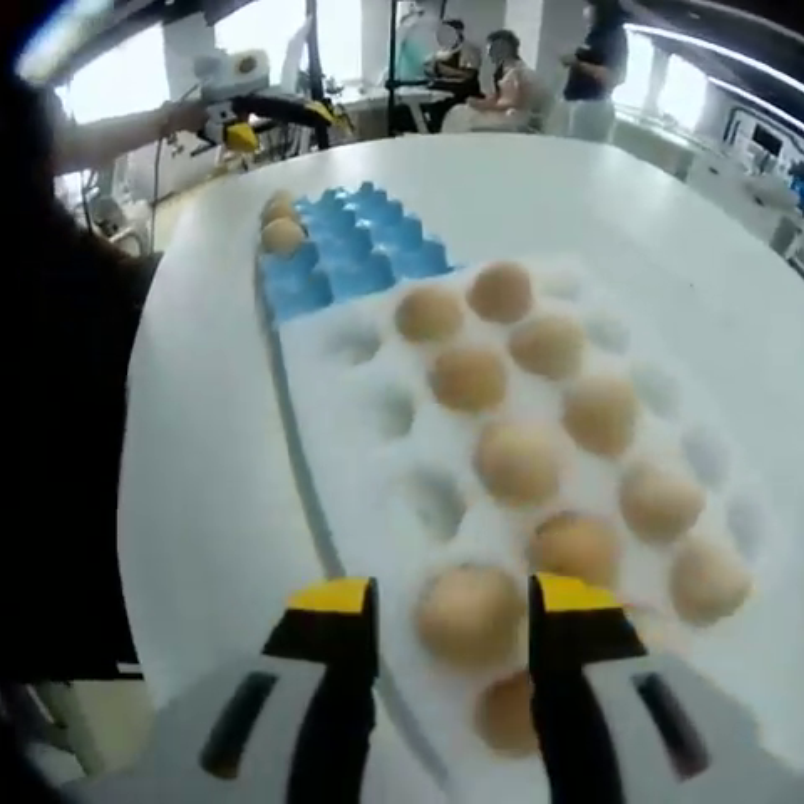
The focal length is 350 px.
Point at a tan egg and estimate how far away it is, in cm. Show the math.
Location: (503, 297)
Edges: (469, 292), (531, 292)
Apparent size = 531 - 469 = 62 px
Real size ~ 3.9 cm
Depth = focal length * real size / apparent size = 350 * 3.9 / 62 = 22.0 cm
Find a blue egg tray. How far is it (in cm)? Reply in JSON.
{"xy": [365, 243], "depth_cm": 25.8}
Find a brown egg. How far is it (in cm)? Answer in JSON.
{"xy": [600, 402], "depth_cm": 16.5}
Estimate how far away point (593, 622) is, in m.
0.07
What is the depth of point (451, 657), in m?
0.11
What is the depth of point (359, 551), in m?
0.13
